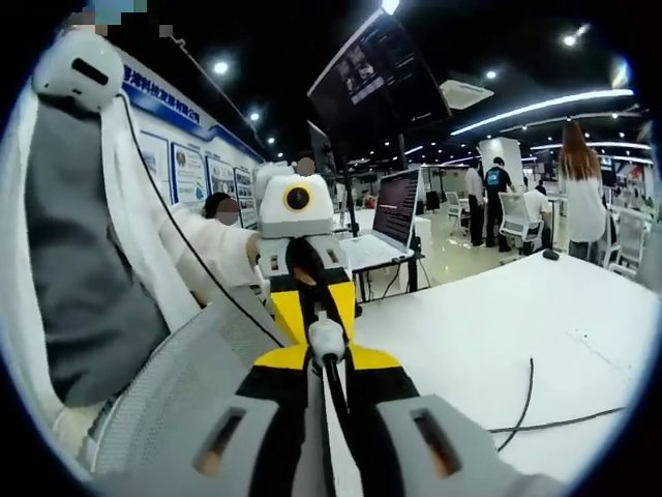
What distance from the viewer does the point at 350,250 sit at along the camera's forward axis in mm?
745

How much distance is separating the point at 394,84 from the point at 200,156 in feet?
7.71

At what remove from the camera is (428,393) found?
0.934ft

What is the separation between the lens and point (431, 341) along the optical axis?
0.42 meters

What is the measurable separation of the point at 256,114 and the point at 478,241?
4.43 meters

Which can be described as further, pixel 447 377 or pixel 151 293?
pixel 447 377

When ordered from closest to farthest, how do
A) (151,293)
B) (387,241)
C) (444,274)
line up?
1. (151,293)
2. (387,241)
3. (444,274)

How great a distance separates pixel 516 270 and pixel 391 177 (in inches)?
24.31

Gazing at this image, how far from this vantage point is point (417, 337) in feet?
1.48

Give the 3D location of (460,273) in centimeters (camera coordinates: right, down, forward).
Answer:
(159.6, 29.9, 233.9)

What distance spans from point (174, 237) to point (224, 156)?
3.09 m

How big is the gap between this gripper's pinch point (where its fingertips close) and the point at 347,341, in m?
0.01

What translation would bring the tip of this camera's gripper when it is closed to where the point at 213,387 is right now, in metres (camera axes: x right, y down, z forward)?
(-0.142, 0.100, 0.065)

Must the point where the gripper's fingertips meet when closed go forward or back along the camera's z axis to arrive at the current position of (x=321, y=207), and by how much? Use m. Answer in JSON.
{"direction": "forward", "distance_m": 0.095}

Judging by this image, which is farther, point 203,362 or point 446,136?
point 446,136

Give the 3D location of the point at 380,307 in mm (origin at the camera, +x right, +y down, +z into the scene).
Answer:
(145, 170, 621)

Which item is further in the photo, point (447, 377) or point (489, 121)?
point (489, 121)

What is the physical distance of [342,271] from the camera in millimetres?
182

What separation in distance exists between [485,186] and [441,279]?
1832mm

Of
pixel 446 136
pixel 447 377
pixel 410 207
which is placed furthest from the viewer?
pixel 446 136

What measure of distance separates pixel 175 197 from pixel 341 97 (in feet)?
5.47

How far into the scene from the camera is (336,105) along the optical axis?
68.7cm

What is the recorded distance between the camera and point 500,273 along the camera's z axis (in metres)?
0.63

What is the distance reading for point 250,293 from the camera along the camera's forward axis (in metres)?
0.36

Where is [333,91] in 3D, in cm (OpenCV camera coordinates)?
(0.9, -57.5, 64.4)

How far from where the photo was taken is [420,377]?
0.33 meters

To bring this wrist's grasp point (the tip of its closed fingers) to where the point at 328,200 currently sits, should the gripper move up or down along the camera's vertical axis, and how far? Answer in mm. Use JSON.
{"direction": "up", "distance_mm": 112}
